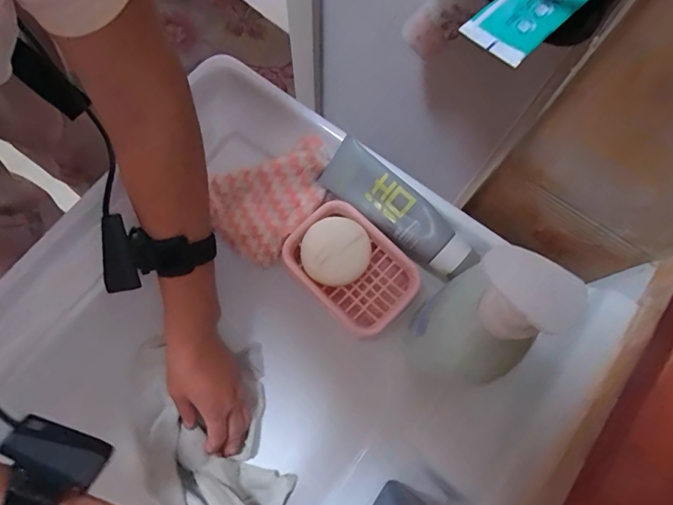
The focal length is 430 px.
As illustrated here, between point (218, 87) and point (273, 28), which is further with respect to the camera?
point (273, 28)

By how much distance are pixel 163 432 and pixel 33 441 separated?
0.171 meters

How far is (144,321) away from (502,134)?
515mm

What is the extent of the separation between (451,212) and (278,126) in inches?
7.68

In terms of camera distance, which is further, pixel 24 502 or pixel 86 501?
pixel 86 501

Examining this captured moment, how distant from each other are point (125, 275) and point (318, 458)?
272 millimetres

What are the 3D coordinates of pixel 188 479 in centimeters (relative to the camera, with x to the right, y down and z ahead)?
(-15.6, 23.9, 45.2)

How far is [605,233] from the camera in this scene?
15.39 inches

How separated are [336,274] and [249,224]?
0.114m

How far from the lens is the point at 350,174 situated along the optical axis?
41.7 cm

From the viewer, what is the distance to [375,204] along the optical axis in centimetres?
41.3

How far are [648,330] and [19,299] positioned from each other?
56.7 centimetres

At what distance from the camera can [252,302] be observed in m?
0.506

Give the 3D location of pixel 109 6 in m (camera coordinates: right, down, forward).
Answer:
(-0.141, -0.153, 0.266)

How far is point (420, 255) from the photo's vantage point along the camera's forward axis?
0.406 meters

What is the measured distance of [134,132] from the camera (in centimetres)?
33.7

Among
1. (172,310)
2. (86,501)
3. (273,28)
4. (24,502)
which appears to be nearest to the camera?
(24,502)

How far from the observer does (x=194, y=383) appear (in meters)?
0.425

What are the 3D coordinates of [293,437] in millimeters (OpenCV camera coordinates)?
(-48, 207, 481)

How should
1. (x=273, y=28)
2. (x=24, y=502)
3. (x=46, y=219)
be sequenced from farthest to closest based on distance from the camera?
(x=273, y=28)
(x=46, y=219)
(x=24, y=502)

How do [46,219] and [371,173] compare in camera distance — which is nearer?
[371,173]

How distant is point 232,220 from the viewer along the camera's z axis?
1.437 feet

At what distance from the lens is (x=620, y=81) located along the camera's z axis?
35.5 cm
